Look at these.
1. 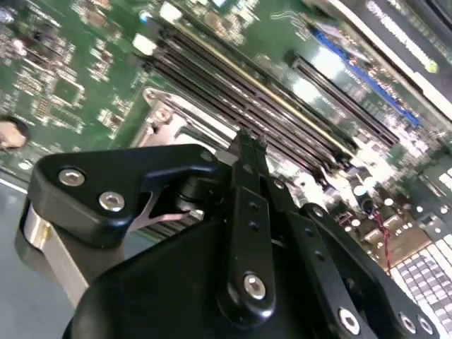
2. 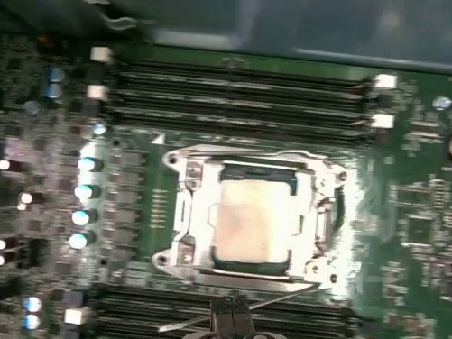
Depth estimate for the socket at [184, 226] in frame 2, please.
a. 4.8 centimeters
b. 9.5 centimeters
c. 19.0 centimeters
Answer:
c.
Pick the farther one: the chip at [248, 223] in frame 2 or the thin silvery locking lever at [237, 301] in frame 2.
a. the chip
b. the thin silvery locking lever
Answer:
a.
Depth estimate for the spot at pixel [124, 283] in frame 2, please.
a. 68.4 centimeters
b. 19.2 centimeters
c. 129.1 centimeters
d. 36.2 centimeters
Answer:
b.
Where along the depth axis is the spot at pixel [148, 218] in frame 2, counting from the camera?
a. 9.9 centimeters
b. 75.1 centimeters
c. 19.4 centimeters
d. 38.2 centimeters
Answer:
c.
